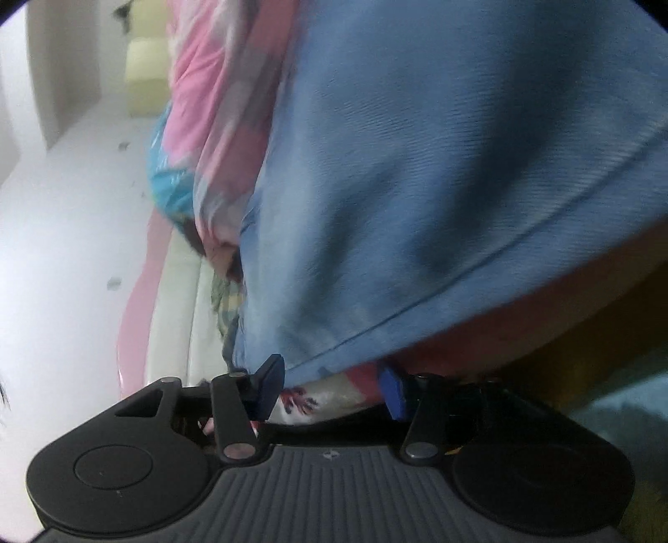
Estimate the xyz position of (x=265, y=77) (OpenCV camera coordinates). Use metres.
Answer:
(-0.117, -0.372, 0.455)

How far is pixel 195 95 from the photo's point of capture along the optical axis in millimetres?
462

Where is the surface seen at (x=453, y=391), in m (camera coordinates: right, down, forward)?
(0.036, 0.031, 0.083)

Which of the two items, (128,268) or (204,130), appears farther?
(128,268)

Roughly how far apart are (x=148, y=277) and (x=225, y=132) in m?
1.108

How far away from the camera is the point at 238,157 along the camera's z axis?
23.13 inches

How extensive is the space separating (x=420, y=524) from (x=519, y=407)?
1.89 inches

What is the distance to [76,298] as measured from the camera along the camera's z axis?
121.3 cm

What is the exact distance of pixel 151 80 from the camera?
5.638 ft

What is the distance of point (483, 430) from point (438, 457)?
0.014 metres

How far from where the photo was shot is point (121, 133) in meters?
1.922

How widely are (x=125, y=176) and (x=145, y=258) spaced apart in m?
0.798

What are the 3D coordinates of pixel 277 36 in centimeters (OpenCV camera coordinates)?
(-9.2, -42.6, 39.7)

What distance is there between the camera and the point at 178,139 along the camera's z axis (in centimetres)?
57.4

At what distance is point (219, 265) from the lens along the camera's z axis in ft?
2.988

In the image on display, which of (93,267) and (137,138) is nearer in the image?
(93,267)

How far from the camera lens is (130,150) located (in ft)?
6.043

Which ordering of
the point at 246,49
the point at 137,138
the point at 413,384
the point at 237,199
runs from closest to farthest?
the point at 413,384 → the point at 246,49 → the point at 237,199 → the point at 137,138

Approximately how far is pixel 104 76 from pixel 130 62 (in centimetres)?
67.6

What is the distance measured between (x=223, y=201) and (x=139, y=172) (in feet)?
5.330

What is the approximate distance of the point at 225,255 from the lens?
903 millimetres

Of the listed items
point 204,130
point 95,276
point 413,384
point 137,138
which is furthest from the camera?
point 137,138
